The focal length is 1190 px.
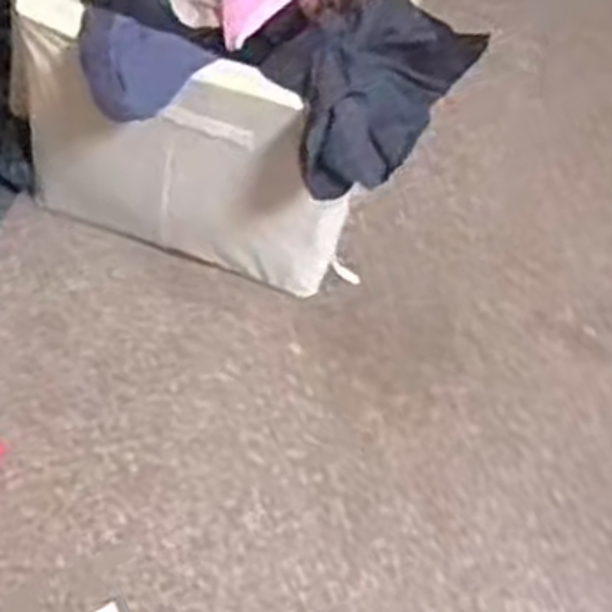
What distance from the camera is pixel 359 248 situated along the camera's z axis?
1.65 metres

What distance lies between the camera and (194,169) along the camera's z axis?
1417 millimetres

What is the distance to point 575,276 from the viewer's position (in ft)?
5.60

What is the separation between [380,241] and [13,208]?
1.678 ft

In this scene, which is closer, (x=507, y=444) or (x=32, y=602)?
(x=32, y=602)

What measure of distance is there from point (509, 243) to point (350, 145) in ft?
1.69

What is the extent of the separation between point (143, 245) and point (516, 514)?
584mm

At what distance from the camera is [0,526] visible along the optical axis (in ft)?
4.62

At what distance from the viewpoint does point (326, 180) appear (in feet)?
4.22

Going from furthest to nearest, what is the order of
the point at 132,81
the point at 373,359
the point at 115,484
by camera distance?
the point at 373,359, the point at 115,484, the point at 132,81

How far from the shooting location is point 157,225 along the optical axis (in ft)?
5.08

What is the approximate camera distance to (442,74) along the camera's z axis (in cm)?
131.4

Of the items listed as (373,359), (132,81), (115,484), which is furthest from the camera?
(373,359)

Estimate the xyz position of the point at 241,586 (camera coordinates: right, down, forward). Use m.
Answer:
(-0.077, 0.325, 1.425)

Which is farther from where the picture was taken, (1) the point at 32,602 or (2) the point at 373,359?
(2) the point at 373,359

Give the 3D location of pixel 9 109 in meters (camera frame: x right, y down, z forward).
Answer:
(-0.393, -0.259, 1.529)

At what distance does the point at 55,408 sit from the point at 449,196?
2.111 feet

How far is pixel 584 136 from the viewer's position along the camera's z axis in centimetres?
180.7

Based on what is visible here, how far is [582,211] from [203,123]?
67.0cm

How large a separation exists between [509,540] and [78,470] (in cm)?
52.7

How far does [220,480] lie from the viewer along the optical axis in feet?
4.86

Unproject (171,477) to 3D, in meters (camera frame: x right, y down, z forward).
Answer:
(-0.166, 0.208, 1.469)
